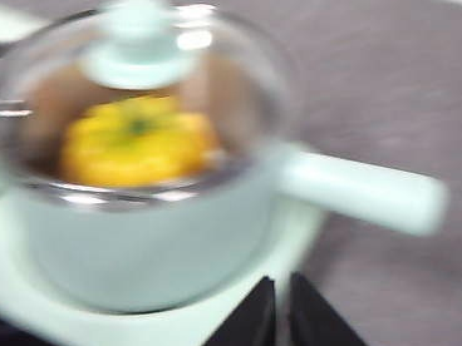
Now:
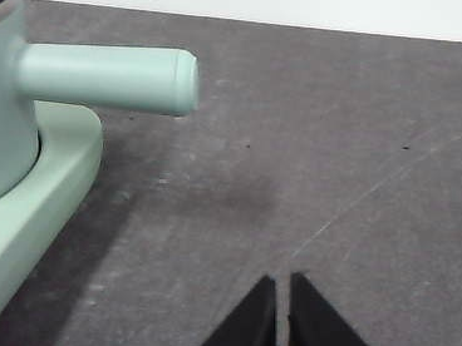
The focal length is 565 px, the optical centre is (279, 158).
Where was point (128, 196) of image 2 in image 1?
[337, 234]
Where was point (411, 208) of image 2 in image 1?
out of view
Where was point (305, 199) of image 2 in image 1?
out of view
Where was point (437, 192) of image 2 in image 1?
out of view
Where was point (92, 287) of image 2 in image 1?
hidden
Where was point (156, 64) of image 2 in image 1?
[403, 195]
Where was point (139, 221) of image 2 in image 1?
[346, 267]
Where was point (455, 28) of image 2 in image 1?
out of view
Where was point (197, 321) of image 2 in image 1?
out of view
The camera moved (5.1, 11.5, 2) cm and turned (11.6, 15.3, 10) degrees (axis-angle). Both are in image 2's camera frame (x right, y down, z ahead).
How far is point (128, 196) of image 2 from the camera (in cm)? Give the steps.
Match in image 1: (337, 234)
Lens distortion: small
Corrected for the turn = (337, 234) rotated by (-11.6, -15.3, -10) degrees = (208, 358)
Parallax in y = 358 - 196 = 162 px
Pixels from centre = 358 - 158 = 200 px
Depth = (focal length * move down - pixels from centre * move ahead) / parallax = (565 * 11.5 - 200 * 2) / 162 = (6497.5 - 400) / 162 = 6097.5 / 162 = 37.6 cm
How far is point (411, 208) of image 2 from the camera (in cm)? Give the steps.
Match in image 1: out of view, so can't triangulate
Depth by eye: about 38.5 cm
